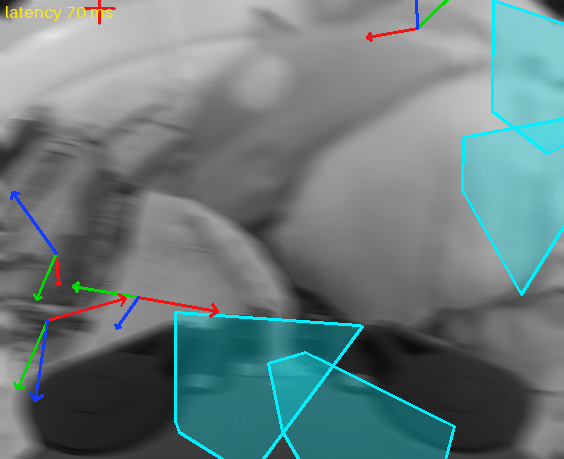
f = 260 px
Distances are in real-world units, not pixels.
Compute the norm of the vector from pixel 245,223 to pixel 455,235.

0.148 m

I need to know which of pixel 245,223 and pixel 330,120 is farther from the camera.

Pixel 245,223

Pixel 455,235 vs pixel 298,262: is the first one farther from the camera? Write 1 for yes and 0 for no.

0

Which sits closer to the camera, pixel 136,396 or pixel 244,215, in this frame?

Pixel 136,396

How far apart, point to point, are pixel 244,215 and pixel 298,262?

0.057 m

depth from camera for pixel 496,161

0.111 m

